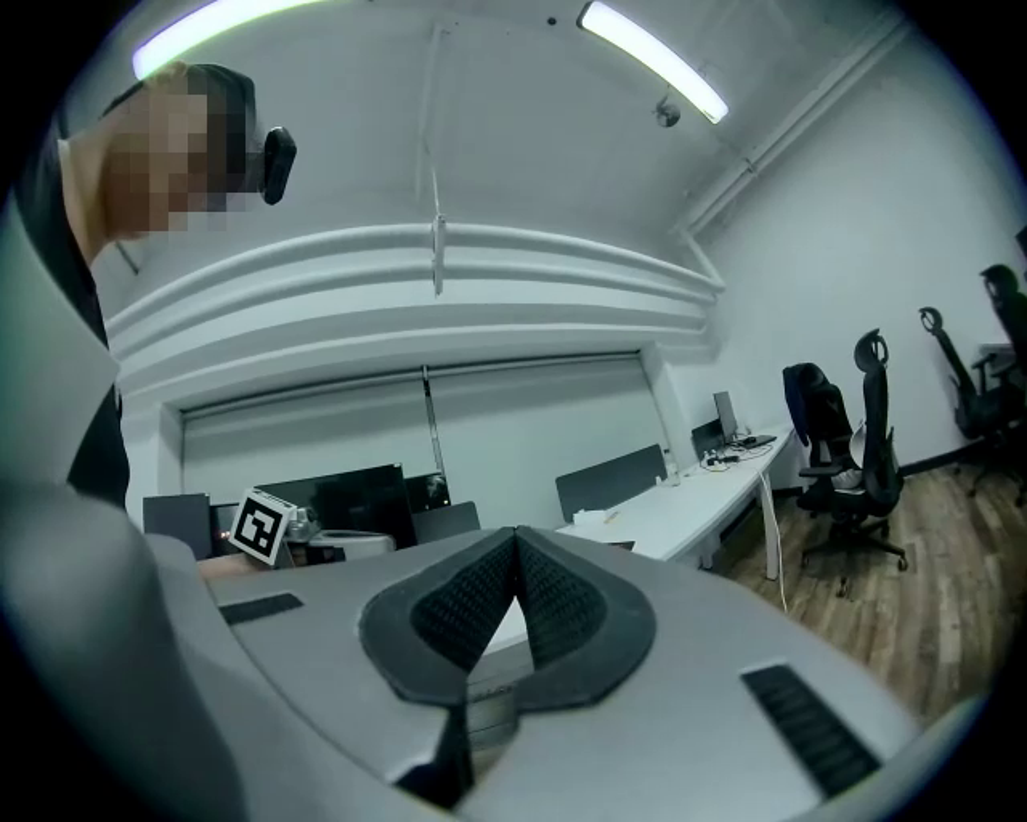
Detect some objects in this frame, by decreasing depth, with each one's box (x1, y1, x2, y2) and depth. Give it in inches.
black computer monitor: [692, 419, 725, 459]; 65.9 in
black computer monitor: [714, 392, 738, 443]; 65.5 in
white window blind: [430, 358, 666, 528]; 57.3 in
dark desk divider panel: [555, 445, 666, 523]; 49.4 in
black computer monitor: [404, 472, 451, 514]; 48.7 in
dark desk divider panel: [412, 501, 481, 544]; 37.9 in
black computer monitor: [258, 464, 417, 549]; 31.0 in

